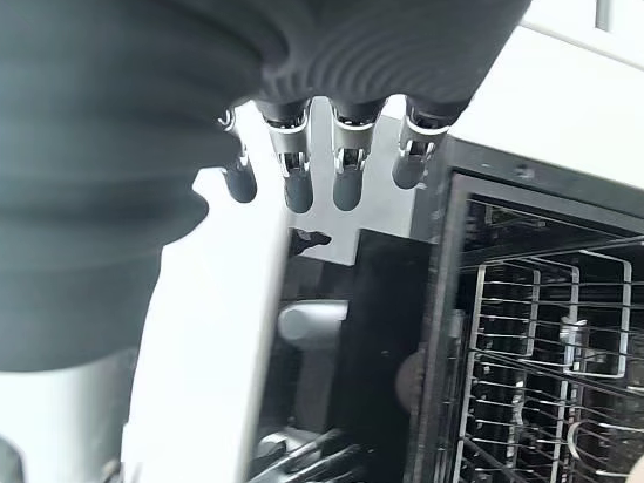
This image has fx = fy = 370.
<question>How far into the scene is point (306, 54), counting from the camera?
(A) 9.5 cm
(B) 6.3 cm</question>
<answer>B</answer>
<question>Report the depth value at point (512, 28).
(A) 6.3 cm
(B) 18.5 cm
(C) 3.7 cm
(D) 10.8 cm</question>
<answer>A</answer>
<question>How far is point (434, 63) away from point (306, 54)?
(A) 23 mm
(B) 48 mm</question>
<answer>A</answer>
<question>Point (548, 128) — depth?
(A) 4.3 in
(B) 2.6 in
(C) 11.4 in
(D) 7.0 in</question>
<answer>C</answer>
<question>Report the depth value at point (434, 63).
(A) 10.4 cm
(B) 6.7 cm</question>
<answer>B</answer>
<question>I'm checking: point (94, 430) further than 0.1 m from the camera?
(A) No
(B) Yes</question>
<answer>A</answer>
